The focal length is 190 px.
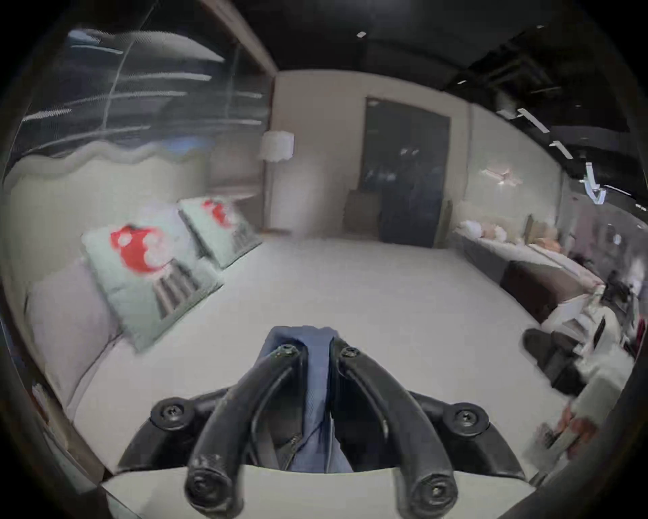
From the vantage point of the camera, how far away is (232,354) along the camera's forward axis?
0.399 meters

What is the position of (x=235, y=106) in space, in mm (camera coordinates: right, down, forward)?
(-910, -1550, 1404)

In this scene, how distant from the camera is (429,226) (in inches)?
112.30

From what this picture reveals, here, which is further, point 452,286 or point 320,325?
point 452,286

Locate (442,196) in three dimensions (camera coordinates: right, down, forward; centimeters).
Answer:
(192.1, -101.2, 264.1)

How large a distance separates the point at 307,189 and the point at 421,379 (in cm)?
270.7

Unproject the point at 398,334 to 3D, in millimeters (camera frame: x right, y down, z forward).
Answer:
(218, 222, 509)

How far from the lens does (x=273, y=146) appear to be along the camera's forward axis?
1.809m

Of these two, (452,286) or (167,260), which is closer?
(167,260)

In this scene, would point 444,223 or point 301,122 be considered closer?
point 301,122

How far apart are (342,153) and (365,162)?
0.363 metres

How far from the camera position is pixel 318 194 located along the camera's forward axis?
2.713 m

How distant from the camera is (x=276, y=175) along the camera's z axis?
2600 millimetres

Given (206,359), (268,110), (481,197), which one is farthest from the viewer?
(481,197)

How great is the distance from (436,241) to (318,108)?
2866 millimetres

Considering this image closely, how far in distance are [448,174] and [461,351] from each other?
3.082 metres

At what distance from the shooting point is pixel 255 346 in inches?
17.26

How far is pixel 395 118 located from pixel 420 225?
1.750 metres

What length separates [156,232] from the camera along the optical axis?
477 millimetres

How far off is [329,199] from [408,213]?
1262 mm

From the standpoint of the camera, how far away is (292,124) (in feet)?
7.697

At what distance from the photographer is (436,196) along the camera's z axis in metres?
2.655

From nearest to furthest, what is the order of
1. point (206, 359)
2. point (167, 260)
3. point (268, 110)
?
point (206, 359)
point (167, 260)
point (268, 110)
